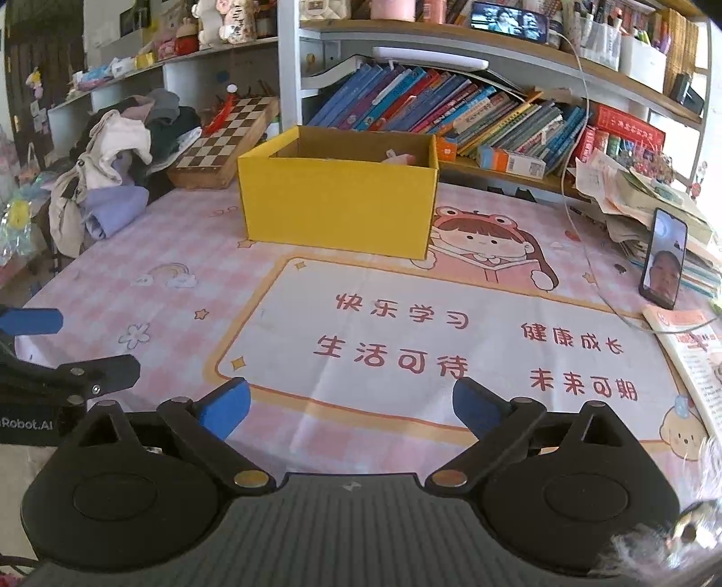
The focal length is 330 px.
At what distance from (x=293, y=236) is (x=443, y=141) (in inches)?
16.15

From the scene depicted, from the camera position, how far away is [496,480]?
0.173 ft

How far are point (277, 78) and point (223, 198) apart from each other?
54.8 centimetres

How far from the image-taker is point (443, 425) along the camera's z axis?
0.234 metres

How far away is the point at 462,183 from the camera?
67.6cm

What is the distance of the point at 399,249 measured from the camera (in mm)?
400

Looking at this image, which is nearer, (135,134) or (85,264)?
(85,264)

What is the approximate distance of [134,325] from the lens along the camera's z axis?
0.309 metres

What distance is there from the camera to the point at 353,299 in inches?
13.69

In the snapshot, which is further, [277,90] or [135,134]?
[277,90]

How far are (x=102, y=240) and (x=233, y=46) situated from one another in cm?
51.7

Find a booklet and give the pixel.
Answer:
[691,352]

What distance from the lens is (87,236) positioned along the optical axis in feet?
1.867

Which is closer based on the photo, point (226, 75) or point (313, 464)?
point (313, 464)

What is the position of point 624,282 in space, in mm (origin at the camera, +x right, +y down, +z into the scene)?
(418, -27, 384)

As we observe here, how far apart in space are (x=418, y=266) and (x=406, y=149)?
23.5 centimetres

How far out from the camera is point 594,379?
0.847ft

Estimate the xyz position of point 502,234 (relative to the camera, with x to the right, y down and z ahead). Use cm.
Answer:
(23.4, -10.1, 47.1)
